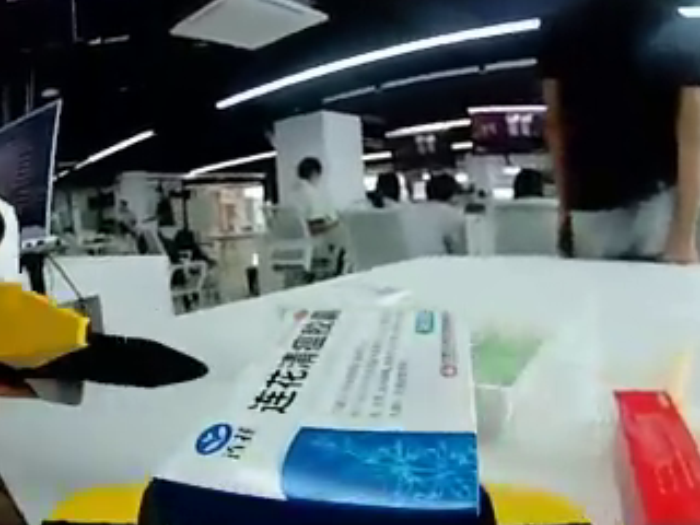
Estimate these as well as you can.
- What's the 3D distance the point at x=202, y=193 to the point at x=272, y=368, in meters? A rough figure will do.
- About 4.85 meters
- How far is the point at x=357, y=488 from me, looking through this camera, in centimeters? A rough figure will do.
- About 9 centimeters
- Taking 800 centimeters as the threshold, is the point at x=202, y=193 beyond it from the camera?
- Nope
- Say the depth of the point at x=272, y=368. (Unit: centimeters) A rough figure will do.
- About 14 centimeters
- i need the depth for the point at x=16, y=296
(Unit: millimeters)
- About 122 millimeters
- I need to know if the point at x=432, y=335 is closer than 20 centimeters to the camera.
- Yep
